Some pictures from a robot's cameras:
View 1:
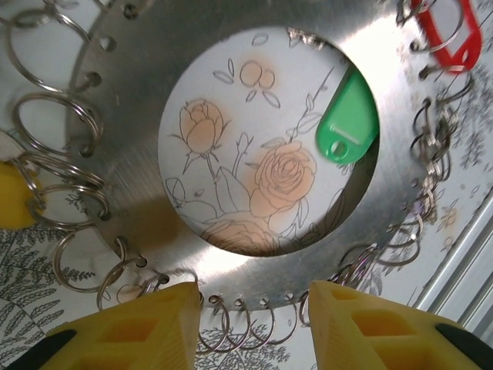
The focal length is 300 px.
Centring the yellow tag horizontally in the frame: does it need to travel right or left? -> right
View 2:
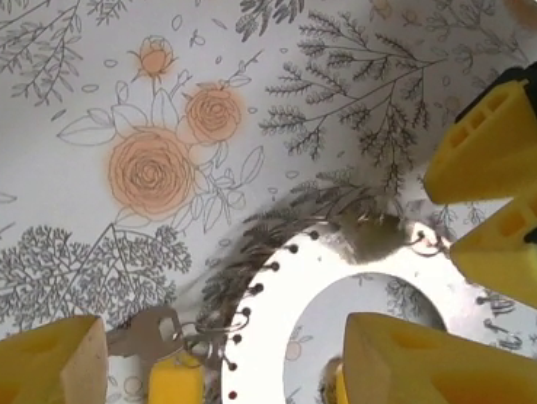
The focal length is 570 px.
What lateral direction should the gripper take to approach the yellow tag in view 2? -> left
